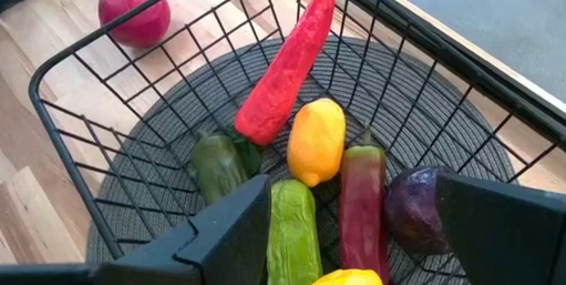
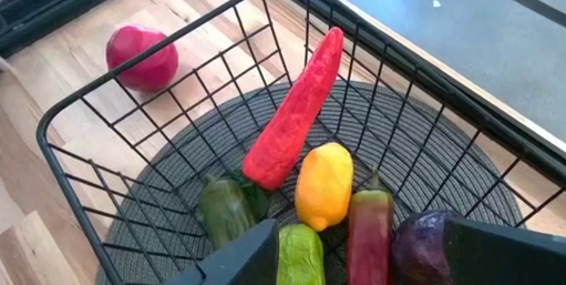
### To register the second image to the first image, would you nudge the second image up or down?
Up

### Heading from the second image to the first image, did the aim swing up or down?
Down

